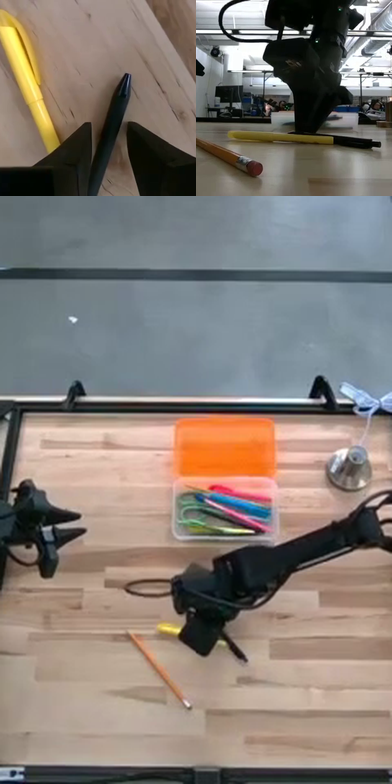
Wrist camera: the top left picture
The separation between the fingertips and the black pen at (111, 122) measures 0.029m.
